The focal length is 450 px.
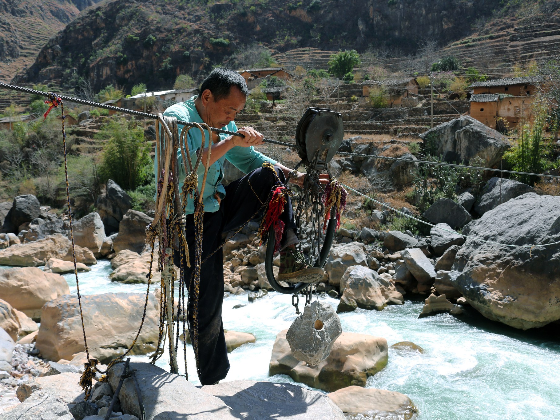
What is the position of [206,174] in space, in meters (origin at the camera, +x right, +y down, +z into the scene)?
(-0.37, -0.18, 2.29)

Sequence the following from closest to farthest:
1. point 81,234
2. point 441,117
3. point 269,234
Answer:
1. point 269,234
2. point 81,234
3. point 441,117

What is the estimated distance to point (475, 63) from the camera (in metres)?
40.6

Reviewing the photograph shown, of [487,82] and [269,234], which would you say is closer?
[269,234]

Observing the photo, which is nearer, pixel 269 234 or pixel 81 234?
pixel 269 234

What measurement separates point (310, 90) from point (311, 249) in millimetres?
29327

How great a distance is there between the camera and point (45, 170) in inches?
972

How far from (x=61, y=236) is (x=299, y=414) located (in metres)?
14.1

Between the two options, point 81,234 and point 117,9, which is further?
point 117,9

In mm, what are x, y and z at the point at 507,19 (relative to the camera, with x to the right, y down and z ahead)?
(26305, -22047, 51548)

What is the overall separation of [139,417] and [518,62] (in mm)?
42549

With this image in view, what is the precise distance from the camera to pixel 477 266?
708 centimetres

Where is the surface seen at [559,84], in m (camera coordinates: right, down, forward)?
(10.68, -4.82, 17.00)

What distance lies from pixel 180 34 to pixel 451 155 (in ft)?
200

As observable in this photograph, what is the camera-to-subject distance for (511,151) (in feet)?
43.7

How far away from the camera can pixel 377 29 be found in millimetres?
63752

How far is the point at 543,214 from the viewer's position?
7004 mm

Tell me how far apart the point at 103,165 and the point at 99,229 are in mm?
7019

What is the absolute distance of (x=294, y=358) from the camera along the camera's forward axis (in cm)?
518

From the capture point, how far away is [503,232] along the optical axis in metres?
7.28

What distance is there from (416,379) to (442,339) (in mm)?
1637

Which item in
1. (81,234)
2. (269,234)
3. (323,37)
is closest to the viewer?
(269,234)

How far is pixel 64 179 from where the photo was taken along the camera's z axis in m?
22.0
